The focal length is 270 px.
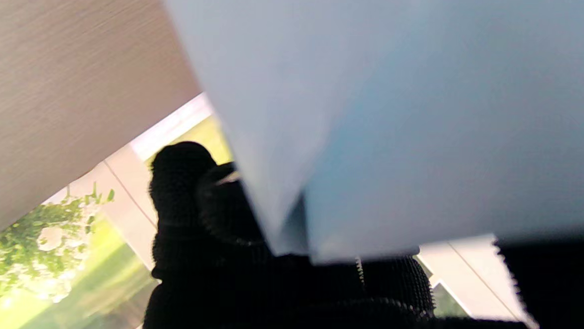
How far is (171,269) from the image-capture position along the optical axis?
3.41 inches

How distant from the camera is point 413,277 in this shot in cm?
10.0

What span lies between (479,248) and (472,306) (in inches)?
3.25

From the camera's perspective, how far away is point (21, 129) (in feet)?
0.812

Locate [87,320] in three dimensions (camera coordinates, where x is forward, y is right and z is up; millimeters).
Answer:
(375, -275, -209)

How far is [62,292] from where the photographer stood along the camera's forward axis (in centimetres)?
37.9

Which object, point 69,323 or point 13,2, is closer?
point 13,2

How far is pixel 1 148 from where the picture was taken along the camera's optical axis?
0.821 ft

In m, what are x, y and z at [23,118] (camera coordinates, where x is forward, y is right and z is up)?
(0.240, -0.227, 0.039)

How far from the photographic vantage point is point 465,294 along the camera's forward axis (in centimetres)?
37.5

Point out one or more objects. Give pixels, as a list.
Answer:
- roll [404,111]

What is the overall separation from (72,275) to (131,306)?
9.1 centimetres

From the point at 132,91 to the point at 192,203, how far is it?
282 millimetres

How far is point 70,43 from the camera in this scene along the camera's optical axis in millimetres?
209

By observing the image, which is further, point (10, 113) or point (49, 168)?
point (49, 168)

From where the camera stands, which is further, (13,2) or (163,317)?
(13,2)

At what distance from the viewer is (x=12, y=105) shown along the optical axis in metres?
0.221

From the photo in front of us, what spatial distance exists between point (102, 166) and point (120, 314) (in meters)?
0.204
